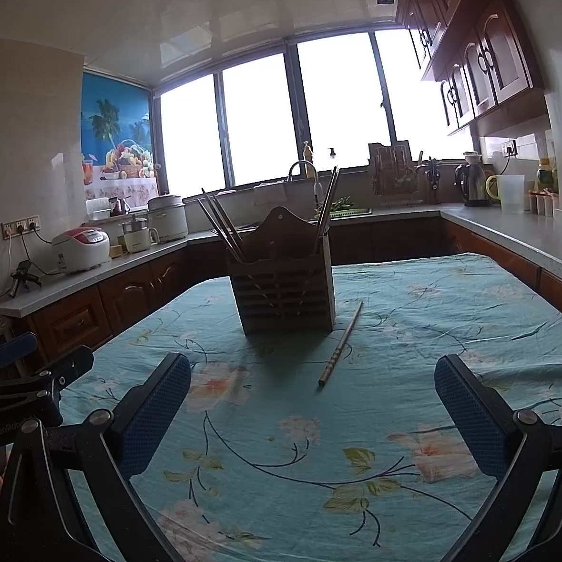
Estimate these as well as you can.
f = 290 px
Before the grasp: does the slatted wooden utensil holder @ (284,289) fit within a 3 inches grip aperture?
Answer: no
How far is the slatted wooden utensil holder @ (284,289) to the wooden chopstick @ (342,341)? Use inches. Leave out the unit.
Answer: 4.4
